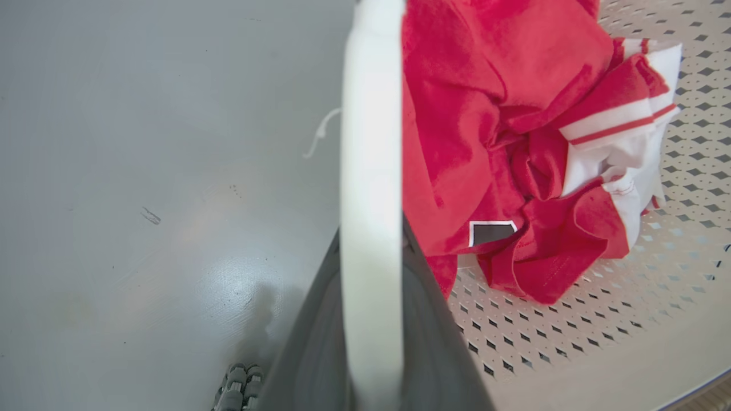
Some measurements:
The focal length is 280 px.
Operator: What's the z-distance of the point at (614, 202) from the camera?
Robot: Roughly 181mm
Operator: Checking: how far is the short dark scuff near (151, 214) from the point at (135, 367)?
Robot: Roughly 191mm
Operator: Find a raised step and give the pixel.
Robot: Raised step not found
